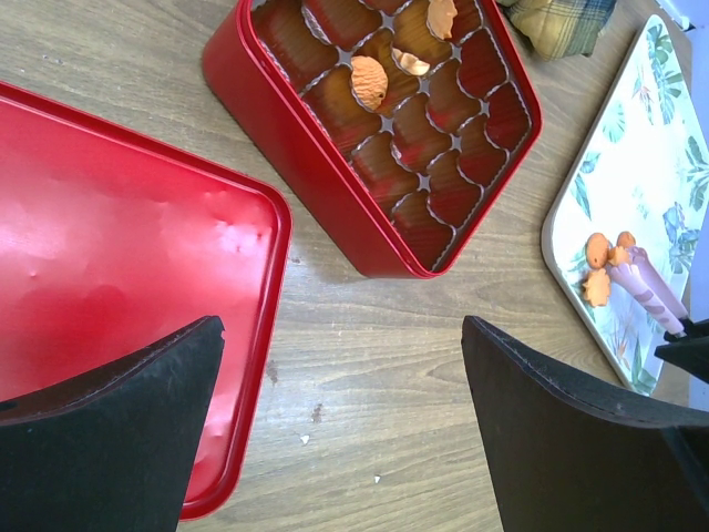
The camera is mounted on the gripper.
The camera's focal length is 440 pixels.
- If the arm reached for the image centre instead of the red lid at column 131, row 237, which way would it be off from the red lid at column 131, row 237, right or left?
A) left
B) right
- B
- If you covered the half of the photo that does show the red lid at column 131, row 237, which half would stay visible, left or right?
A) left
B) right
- B
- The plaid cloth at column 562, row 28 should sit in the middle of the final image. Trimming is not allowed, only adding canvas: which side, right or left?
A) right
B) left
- A
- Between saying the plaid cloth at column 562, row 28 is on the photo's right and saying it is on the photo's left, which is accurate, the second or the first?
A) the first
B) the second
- A
